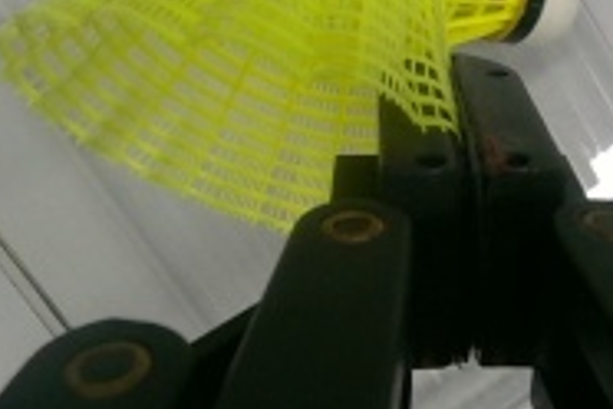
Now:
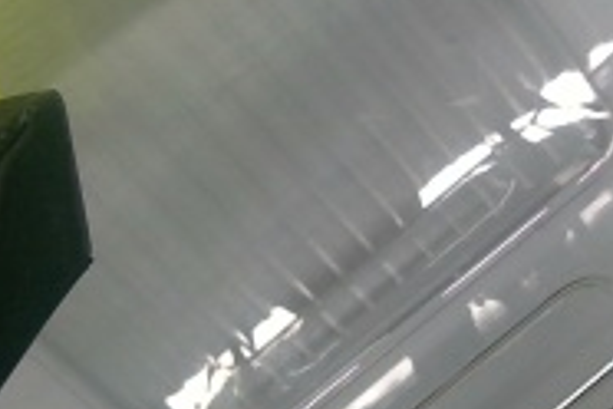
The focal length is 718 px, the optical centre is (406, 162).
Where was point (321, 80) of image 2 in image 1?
hidden
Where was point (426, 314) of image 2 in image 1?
hidden
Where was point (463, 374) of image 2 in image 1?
out of view
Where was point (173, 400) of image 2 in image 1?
out of view
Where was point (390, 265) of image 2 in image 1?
hidden
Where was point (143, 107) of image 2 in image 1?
hidden
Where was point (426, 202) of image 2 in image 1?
hidden
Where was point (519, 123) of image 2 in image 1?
out of view
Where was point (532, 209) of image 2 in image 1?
out of view
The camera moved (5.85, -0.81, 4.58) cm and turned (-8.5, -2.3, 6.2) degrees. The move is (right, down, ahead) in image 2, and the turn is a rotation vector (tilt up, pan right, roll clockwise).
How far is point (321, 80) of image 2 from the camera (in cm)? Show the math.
In image 1: hidden, so can't triangulate
Depth: about 17.6 cm
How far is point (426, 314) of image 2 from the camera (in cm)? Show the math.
In image 1: hidden, so can't triangulate
Depth: about 19.4 cm
